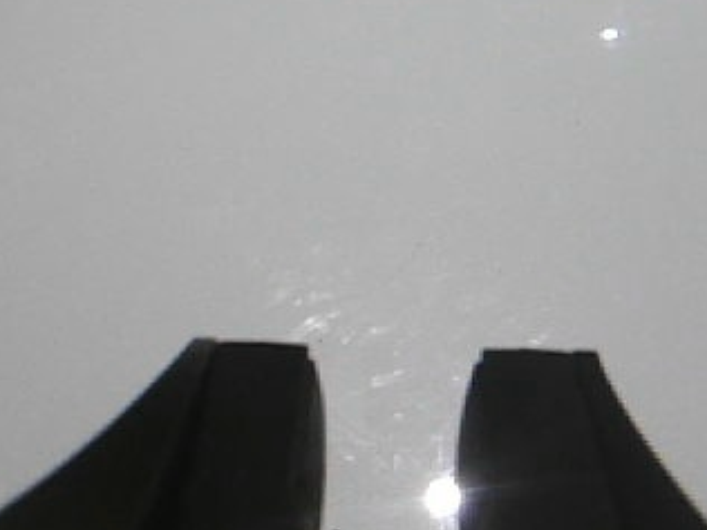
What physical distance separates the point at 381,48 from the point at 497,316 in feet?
0.704

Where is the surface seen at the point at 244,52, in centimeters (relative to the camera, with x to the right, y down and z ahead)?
(-6.5, -12.8, 65.4)

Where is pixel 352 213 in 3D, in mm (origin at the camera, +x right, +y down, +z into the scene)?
(-1, -26, 546)

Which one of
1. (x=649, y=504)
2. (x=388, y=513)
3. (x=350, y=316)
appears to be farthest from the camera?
(x=350, y=316)

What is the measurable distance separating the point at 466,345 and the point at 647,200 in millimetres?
118

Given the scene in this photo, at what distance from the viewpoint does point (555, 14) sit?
0.626 meters

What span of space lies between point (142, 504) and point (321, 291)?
0.432 meters

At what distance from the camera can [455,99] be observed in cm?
59.1

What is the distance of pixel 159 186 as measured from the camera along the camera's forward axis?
585 millimetres

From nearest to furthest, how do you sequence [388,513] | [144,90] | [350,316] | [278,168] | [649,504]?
[649,504] < [388,513] < [350,316] < [278,168] < [144,90]

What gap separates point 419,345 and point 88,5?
0.370 metres

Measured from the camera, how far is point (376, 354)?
48.5cm

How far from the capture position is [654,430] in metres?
0.436

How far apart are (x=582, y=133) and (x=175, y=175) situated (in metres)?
0.216

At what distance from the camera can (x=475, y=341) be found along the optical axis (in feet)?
1.576

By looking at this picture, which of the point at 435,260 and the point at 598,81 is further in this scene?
the point at 598,81

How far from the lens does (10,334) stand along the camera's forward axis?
532mm

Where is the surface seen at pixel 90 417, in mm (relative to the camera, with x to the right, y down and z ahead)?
(-114, 65, 490)

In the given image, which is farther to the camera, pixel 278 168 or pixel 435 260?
pixel 278 168

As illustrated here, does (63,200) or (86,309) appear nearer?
(86,309)

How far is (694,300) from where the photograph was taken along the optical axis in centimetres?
47.3

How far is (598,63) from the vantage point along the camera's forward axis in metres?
0.591

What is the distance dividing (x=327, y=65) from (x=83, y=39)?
168 millimetres
